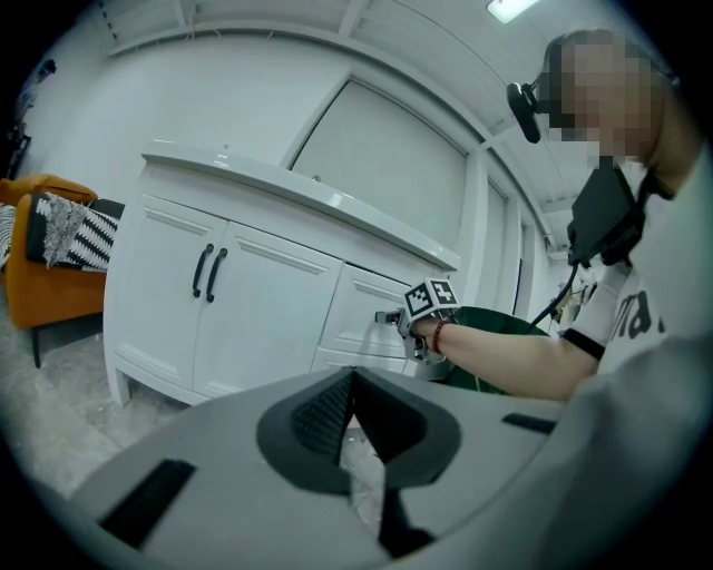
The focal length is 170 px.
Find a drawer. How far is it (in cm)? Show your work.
Position in the image: (362, 294)
Endpoints: (361, 352), (377, 275)
Span in pixels = √((377 − 361)² + (352 − 275)²) = 79 px
Physical span ≈ 21.9 cm
Distance = focal length × physical span / span in pixels = 170 × 21.9 / 79 = 47.1 cm
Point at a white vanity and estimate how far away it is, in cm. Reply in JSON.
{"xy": [301, 264], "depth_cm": 38.2}
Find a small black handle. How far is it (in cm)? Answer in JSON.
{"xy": [224, 252], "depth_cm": 31.8}
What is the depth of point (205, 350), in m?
0.31
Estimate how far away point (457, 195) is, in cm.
148.0
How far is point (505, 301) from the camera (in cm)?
171.2
